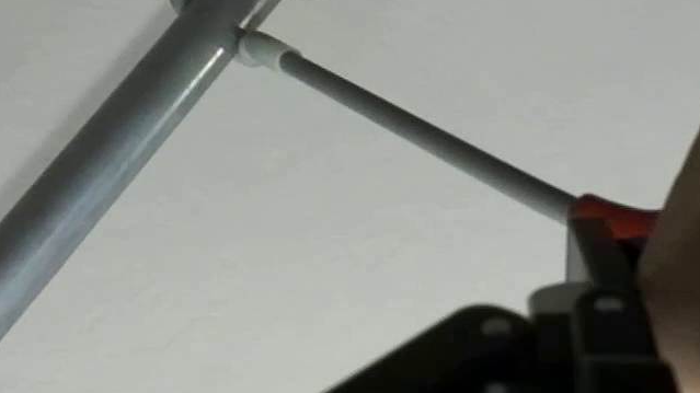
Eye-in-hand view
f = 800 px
camera range to point (557, 72) = 593 millimetres.
range delta point (599, 168) minus point (668, 350) = 480 millimetres.
point (54, 77) depth value = 468 millimetres.
